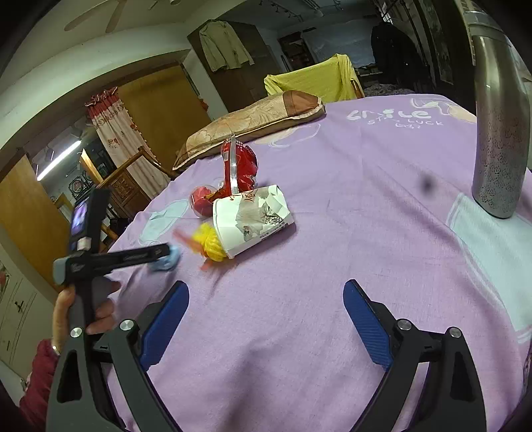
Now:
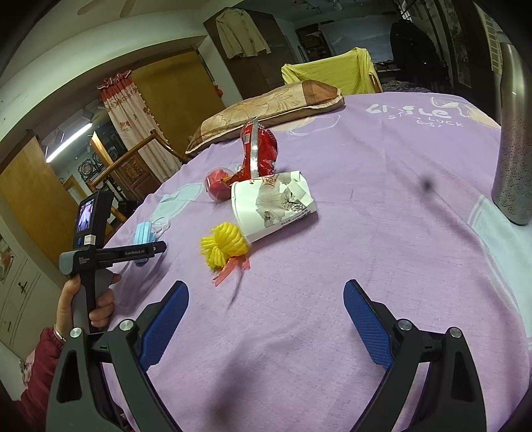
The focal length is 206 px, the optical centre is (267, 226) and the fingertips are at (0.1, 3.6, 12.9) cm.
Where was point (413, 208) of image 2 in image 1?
[389, 213]
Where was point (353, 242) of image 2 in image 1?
[330, 251]
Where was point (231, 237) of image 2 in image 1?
[216, 250]
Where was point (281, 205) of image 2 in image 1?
[259, 219]
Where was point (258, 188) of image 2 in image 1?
[238, 204]
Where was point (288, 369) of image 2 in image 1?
[270, 373]
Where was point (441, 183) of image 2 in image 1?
[418, 186]
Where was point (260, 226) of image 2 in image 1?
[240, 240]
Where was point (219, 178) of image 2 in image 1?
[203, 196]
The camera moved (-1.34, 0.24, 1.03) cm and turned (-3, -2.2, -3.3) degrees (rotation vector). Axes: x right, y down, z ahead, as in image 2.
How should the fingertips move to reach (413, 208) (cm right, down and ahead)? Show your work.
Same point in image 1: (389, 213)
Lens distortion: too large to triangulate
Depth by eye ≈ 17.1 cm
Right of the camera ≈ 14.8 cm
Down from the camera ≈ -1.9 cm
Offset = (right, down, depth) - fingertips = (14.8, -1.9, 17.1) - (0.1, 3.6, 12.9) = (14.7, -5.5, 4.2) cm
Between the fingers? no
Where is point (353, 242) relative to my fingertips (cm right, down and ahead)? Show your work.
Same point in image 1: (330, 251)
Lens distortion: too large to triangulate
Depth by eye ≈ 17.8 cm
Right of the camera ≈ 7.9 cm
Down from the camera ≈ 1.5 cm
Offset = (right, down, depth) - fingertips = (7.9, 1.5, 17.8) - (0.1, 3.6, 12.9) = (7.8, -2.1, 4.9) cm
Between the fingers? no
